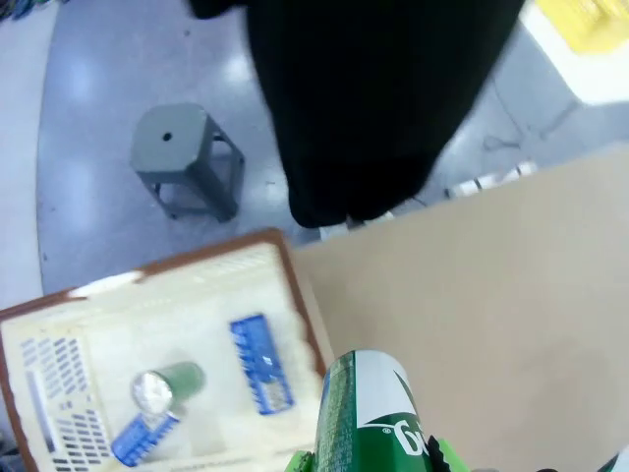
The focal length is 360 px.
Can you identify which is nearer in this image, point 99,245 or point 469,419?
point 469,419

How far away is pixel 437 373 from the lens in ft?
1.80

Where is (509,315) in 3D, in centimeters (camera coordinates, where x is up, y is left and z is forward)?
(-12.9, -34.0, 55.0)

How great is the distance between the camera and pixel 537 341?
1.844 ft

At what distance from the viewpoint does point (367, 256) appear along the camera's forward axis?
51.2 cm

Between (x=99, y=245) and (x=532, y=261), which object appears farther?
(x=99, y=245)

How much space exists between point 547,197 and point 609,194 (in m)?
0.20

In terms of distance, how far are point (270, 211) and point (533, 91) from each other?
1.47 m

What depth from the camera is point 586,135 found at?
150.9cm

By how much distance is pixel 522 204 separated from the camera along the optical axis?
530mm

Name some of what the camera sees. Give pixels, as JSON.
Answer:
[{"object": "grey stool", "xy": [188, 166]}]

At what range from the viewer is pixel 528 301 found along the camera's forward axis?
1.810 ft

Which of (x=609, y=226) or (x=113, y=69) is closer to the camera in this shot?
(x=609, y=226)

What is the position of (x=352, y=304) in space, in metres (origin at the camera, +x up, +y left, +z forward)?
(-0.093, -0.056, 0.518)

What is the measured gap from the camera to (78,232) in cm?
155.0

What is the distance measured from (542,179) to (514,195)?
0.239ft

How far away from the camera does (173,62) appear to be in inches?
66.45

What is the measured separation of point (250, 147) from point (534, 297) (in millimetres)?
1401
